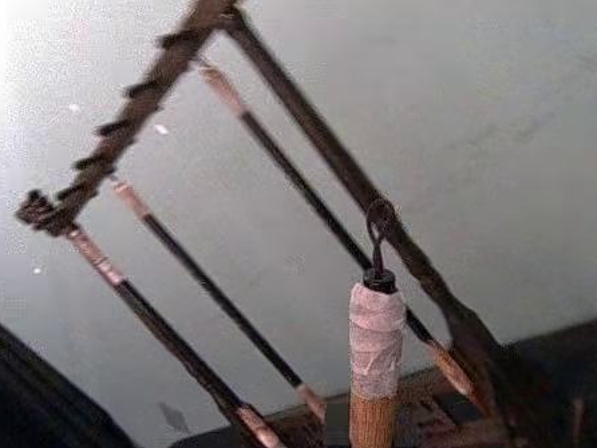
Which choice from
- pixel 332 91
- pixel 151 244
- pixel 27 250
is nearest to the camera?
pixel 332 91

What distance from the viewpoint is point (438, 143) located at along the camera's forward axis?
408 millimetres

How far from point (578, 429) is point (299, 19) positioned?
34.9cm

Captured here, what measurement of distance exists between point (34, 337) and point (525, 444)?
0.957m

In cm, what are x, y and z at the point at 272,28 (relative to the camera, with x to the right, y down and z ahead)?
(-2.0, -15.4, 42.8)

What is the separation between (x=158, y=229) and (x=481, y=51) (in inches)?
9.73

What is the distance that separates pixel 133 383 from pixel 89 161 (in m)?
0.663

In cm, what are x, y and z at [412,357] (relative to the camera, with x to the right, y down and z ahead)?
(12.2, 14.3, 54.8)

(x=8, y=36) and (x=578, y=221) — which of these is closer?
(x=578, y=221)

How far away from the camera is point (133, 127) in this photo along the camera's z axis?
0.323 m

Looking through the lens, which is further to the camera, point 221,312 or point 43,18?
point 221,312

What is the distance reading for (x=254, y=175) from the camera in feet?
1.706

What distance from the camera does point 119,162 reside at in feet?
1.987

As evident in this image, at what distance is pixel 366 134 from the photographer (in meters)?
0.436

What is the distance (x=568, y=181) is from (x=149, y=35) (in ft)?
1.227

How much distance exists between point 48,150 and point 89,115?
10.5 cm

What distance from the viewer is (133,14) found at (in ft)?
1.591

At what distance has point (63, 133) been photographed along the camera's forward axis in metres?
0.623

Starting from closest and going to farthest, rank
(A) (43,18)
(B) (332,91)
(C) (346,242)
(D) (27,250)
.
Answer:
(C) (346,242) < (B) (332,91) < (A) (43,18) < (D) (27,250)

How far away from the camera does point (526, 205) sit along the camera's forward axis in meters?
0.397

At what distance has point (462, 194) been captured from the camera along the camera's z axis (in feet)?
1.379

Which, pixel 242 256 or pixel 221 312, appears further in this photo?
pixel 221 312

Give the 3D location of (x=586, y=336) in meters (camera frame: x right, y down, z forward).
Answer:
(0.234, 0.091, 0.404)
